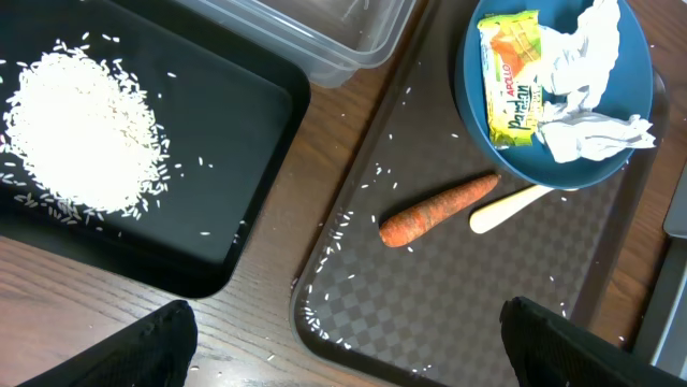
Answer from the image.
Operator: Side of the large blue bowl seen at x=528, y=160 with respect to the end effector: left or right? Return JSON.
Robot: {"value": "right"}
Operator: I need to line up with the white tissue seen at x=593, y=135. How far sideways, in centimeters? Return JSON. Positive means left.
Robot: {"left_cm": -22.9}
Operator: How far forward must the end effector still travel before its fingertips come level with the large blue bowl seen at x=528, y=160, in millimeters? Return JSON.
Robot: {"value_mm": 241}
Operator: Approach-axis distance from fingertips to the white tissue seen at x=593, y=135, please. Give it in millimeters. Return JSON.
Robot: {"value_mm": 241}
